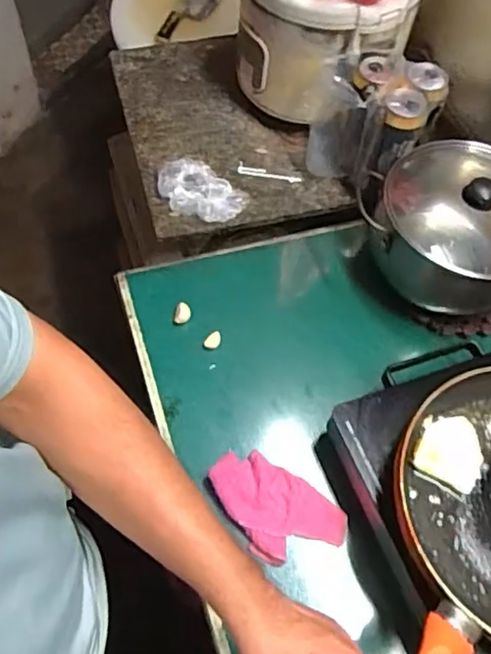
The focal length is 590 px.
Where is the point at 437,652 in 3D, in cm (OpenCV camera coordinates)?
(16.0, 27.1, 49.3)

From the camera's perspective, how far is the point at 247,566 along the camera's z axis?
0.441m

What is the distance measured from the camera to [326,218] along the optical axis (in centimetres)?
94.3

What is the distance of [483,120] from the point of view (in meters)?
1.017

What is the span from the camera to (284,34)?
2.885ft

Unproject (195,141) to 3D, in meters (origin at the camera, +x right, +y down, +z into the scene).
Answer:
(-0.085, -0.314, 1.010)

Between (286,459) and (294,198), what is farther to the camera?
(294,198)

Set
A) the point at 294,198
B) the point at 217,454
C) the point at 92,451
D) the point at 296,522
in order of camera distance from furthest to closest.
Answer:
the point at 294,198 > the point at 217,454 > the point at 296,522 > the point at 92,451

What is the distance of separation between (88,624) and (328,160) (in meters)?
0.786

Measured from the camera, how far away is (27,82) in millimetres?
2037

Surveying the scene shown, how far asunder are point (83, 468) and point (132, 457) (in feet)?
0.117

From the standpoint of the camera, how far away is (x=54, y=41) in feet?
7.320

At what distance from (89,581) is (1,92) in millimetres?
1999

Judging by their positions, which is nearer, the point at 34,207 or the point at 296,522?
the point at 296,522

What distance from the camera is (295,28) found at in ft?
2.841

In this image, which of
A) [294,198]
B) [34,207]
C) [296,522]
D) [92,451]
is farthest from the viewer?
[34,207]

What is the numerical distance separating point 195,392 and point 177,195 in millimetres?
340

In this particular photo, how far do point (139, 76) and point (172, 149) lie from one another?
0.659 feet

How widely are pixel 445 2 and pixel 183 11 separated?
0.607 metres

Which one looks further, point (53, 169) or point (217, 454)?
point (53, 169)

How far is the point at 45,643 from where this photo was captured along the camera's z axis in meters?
0.354

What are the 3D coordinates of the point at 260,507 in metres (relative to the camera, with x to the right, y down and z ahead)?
(0.016, 0.203, 0.657)

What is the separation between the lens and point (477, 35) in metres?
0.906
